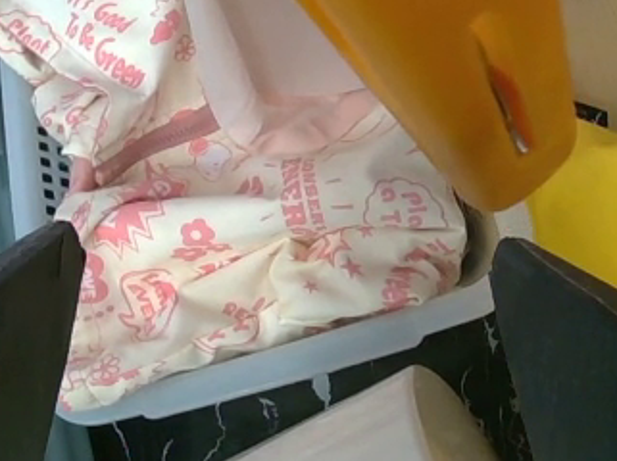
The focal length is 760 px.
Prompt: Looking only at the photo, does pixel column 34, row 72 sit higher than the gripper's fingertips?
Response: Yes.

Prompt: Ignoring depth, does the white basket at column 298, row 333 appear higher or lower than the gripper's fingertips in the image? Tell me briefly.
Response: The white basket at column 298, row 333 is lower in the image.

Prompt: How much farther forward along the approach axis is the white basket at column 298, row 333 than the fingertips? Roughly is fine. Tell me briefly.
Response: Approximately 88 mm.

